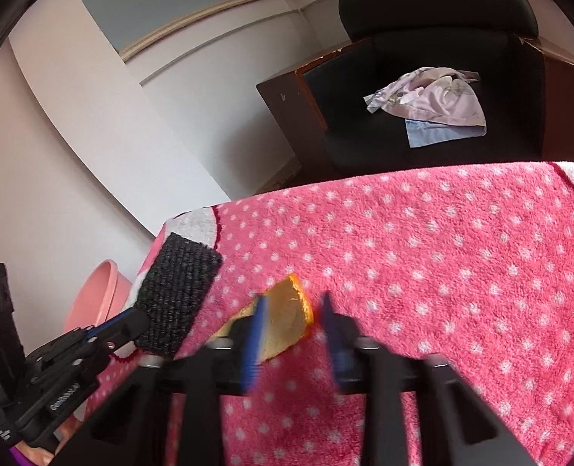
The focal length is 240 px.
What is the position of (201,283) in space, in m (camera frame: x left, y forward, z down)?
(0.059, 0.153, 0.035)

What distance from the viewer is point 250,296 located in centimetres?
16.4

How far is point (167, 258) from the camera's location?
16.5cm

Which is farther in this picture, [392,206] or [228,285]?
[228,285]

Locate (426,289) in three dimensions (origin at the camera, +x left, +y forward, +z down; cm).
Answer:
(-7.3, 10.6, 3.0)

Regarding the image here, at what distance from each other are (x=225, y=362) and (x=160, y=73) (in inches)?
40.78

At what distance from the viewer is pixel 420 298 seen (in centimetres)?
10.6

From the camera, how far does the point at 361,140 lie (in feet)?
1.69

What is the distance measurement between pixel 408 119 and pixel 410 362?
1.765 ft

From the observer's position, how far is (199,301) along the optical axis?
0.15 metres

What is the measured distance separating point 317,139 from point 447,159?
15.12 inches

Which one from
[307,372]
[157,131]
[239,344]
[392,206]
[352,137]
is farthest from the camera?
[157,131]

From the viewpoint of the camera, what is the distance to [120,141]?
1.715ft

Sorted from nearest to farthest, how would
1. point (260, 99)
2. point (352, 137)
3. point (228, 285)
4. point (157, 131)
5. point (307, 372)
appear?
point (307, 372) → point (228, 285) → point (352, 137) → point (157, 131) → point (260, 99)

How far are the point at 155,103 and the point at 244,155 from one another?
486 millimetres

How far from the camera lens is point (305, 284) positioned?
0.15m

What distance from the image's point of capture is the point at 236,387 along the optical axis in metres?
0.07

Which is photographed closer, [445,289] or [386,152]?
[445,289]

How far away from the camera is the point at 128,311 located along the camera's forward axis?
141 mm

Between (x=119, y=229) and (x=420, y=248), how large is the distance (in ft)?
2.90

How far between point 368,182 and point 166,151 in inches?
26.39

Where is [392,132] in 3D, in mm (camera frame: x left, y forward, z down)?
(-237, 459, -230)

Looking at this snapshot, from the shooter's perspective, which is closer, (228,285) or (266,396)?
(266,396)
